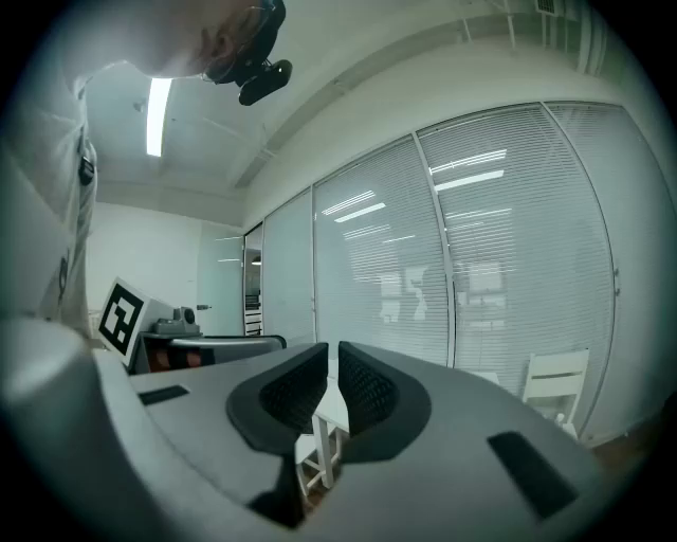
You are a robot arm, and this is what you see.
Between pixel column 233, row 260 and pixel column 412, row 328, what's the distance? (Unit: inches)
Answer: 128.4 inches
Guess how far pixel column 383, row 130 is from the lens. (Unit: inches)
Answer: 44.8 inches
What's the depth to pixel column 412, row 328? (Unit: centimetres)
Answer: 94.3 centimetres
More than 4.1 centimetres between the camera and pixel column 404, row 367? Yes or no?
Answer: yes
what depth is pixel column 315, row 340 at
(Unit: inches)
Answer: 57.1 inches
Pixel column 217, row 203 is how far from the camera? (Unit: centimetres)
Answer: 266.5 centimetres
